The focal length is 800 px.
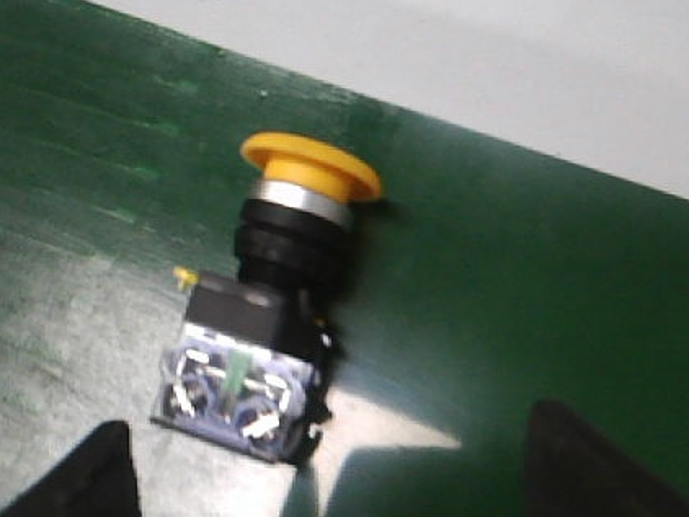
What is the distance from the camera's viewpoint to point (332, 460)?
7.97 inches

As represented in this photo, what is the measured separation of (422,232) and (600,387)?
0.06 meters

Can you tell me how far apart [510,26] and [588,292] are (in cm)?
13.6

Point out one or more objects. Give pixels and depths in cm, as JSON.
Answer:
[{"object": "button", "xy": [268, 312], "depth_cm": 19.5}]

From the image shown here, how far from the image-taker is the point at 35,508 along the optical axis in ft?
0.29

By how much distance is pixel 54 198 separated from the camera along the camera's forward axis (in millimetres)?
227

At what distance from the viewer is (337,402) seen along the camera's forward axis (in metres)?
0.21

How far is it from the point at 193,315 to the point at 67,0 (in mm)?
116

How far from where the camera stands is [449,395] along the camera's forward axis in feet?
0.67

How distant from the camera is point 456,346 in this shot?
207mm

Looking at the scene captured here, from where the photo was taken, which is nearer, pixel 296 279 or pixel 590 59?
pixel 296 279

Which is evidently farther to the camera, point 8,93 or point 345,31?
point 345,31

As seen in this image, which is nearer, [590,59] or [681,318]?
[681,318]

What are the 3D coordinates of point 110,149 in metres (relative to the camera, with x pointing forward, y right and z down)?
(0.230, -0.067, -0.031)

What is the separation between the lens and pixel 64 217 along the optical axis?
22.5 centimetres

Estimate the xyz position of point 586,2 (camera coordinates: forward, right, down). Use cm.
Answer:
(30.4, 9.1, -9.7)

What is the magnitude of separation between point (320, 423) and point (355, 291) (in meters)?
0.04

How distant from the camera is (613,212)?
21.2 cm
